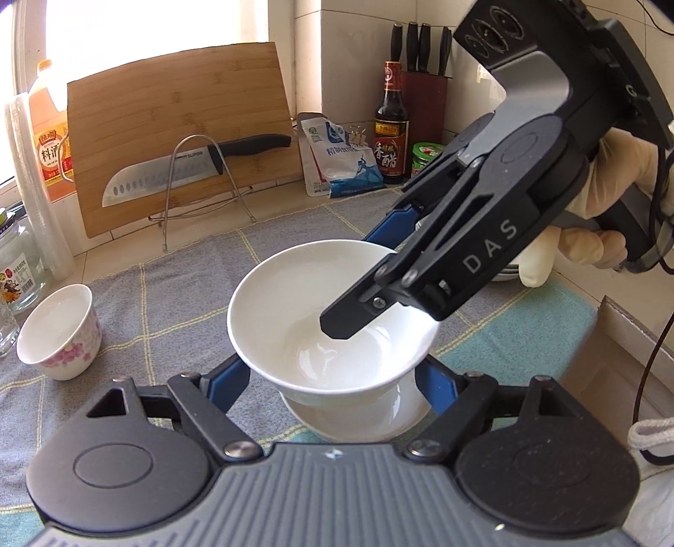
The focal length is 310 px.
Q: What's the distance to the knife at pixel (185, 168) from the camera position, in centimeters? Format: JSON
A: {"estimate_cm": 40.0}
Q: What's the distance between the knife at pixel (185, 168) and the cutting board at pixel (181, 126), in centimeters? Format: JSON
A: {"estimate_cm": 6.9}
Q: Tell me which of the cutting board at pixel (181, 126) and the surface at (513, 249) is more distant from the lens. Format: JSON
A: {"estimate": "cutting board at pixel (181, 126)"}
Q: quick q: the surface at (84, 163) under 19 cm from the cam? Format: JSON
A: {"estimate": false}
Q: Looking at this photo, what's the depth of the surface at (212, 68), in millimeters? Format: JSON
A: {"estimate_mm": 386}
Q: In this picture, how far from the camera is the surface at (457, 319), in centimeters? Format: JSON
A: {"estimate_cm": 31.0}
